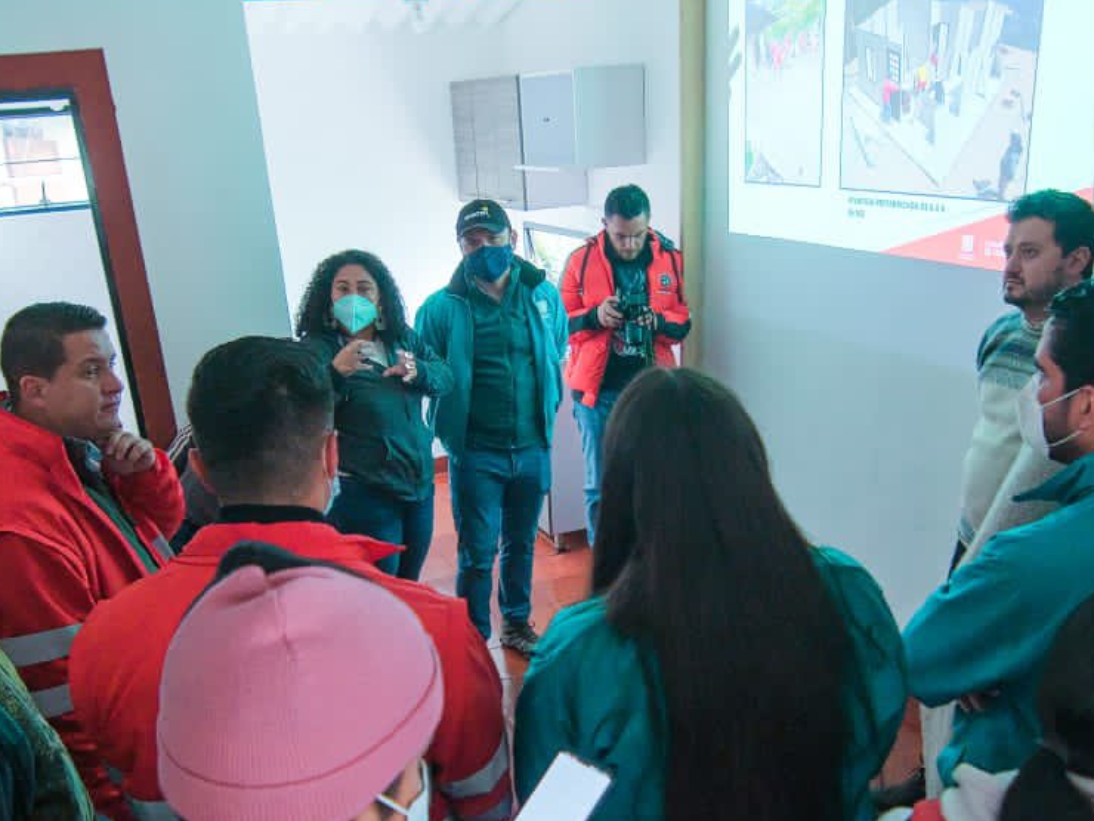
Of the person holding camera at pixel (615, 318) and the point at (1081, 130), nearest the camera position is the point at (1081, 130).
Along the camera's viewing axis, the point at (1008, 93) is 3.11 m out.
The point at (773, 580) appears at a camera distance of 1.47 m.
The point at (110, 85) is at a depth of 3.36 m.
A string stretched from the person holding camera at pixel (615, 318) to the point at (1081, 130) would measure 1.72 m.
